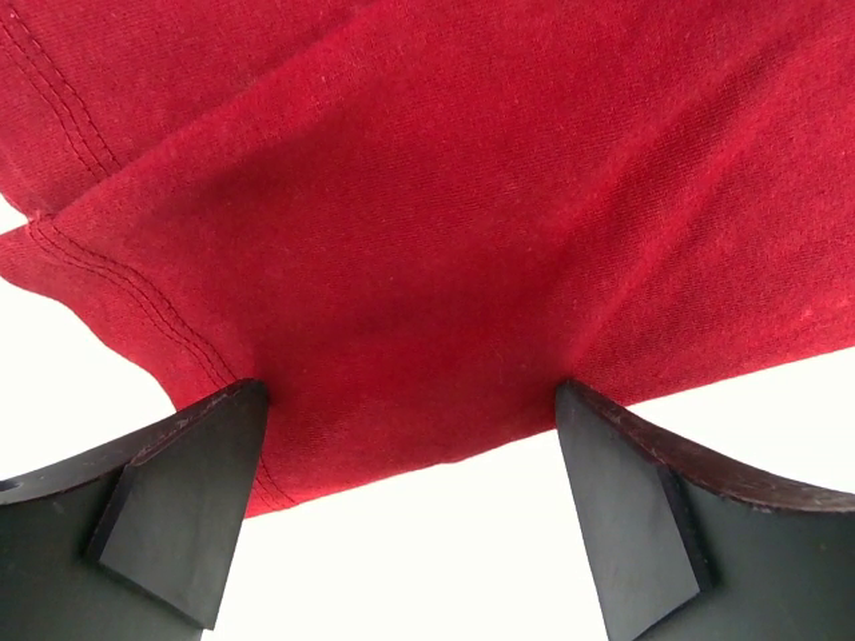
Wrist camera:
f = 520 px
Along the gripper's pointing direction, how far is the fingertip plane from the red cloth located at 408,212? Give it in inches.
0.6 inches
